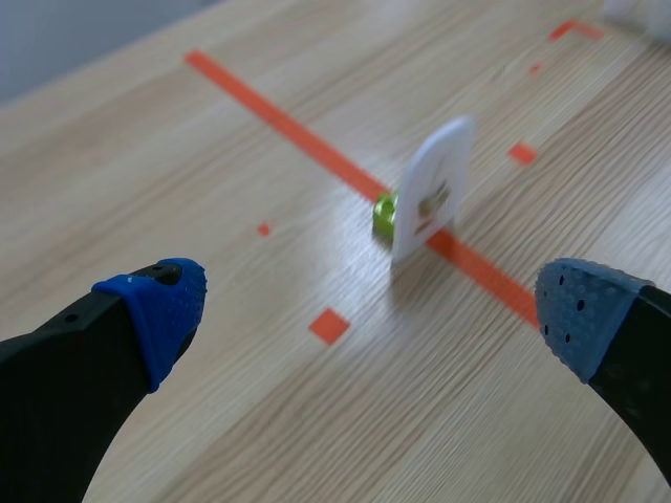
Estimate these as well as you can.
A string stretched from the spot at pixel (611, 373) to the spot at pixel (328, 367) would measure 18.1 cm.
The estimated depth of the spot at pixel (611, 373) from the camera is 8.5 cm.
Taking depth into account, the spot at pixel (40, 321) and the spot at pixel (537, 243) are 34.5 cm apart.
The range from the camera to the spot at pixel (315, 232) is 30.2 cm.
